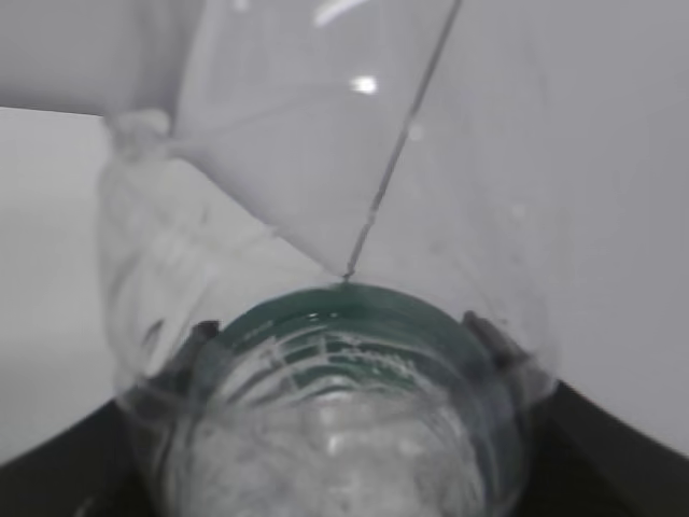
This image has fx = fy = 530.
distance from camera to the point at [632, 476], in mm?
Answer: approx. 63 mm
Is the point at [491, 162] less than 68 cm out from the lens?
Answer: yes
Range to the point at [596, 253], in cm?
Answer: approx. 33.6 cm
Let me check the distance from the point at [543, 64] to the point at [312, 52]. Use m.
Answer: approx. 0.143 m
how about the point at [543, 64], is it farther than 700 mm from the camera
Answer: no
